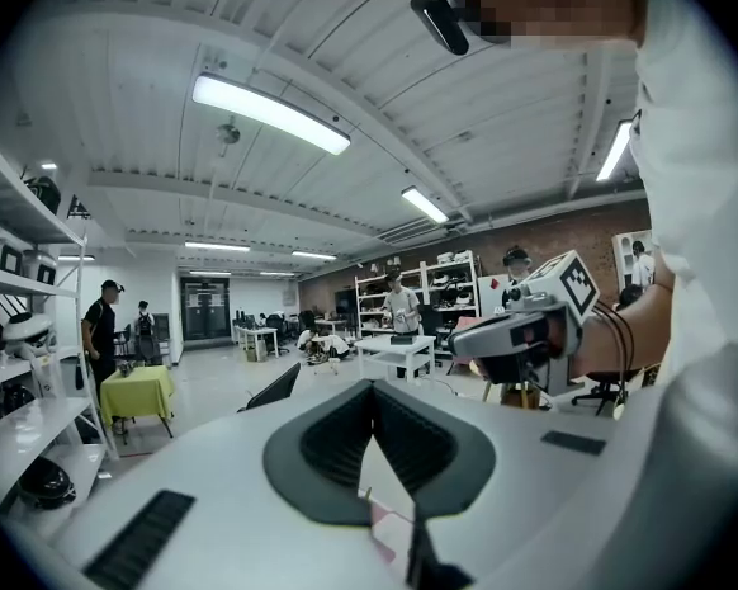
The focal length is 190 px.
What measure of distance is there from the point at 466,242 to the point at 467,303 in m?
1.375

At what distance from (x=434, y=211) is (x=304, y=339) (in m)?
3.746

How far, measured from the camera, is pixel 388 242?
4259 millimetres

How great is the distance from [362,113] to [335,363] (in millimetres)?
3971

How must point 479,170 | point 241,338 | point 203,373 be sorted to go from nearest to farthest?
1. point 479,170
2. point 203,373
3. point 241,338

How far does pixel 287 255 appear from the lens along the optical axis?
15.446 ft

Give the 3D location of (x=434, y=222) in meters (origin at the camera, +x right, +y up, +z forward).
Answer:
(1.313, 1.445, 3.576)

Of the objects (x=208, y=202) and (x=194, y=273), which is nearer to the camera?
(x=208, y=202)

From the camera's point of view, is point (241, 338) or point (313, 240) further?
point (241, 338)

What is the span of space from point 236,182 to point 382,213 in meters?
2.482

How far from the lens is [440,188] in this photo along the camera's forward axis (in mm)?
2297

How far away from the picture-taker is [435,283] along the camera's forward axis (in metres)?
3.717

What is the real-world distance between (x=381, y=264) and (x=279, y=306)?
3182 mm

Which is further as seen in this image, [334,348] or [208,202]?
[334,348]

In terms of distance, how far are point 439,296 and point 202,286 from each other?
6277 millimetres

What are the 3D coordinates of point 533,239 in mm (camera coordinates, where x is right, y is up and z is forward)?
(3092, 1024, 2873)

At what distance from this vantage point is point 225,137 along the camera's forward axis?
3.045 feet

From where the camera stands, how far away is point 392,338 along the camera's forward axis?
2.078 m

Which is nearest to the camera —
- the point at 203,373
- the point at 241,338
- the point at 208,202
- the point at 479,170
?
the point at 208,202

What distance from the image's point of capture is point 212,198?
6.041 feet

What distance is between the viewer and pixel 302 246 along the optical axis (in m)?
4.779

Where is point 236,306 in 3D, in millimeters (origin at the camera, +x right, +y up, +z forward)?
(-3742, -346, 4756)

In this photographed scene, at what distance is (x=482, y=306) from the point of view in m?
3.061
